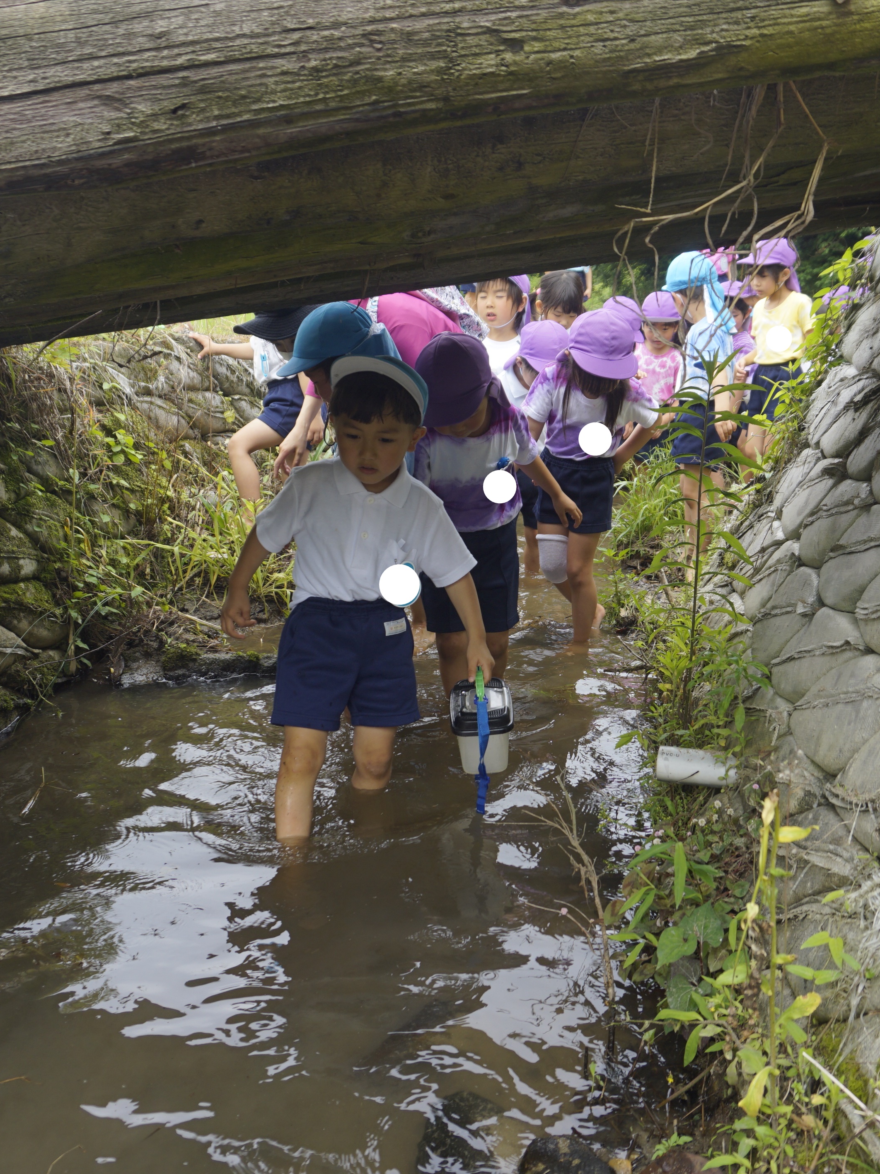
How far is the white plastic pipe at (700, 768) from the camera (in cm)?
302.3
